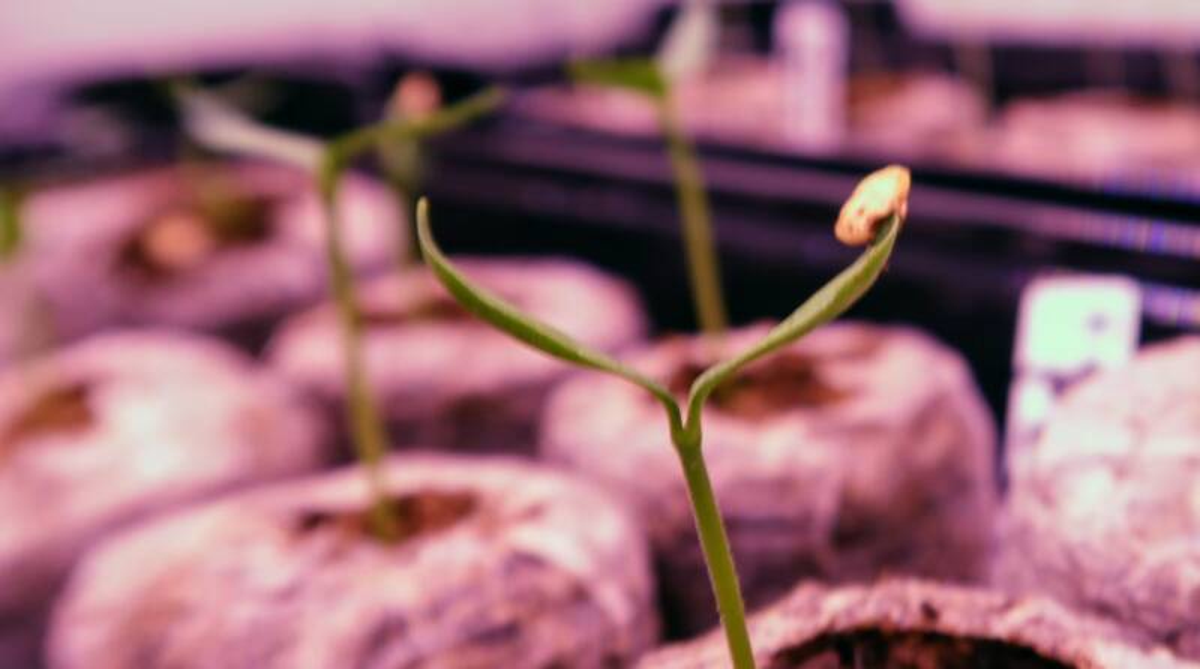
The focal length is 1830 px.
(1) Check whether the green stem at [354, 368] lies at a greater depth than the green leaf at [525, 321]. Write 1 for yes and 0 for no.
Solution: 1
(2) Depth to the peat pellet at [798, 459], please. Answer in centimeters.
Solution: 15.2
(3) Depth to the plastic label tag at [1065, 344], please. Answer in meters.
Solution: 0.140
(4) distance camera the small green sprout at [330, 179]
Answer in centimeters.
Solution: 13.8
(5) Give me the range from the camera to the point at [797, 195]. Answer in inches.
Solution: 6.7
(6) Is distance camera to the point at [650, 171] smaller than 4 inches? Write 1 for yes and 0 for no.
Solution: 0
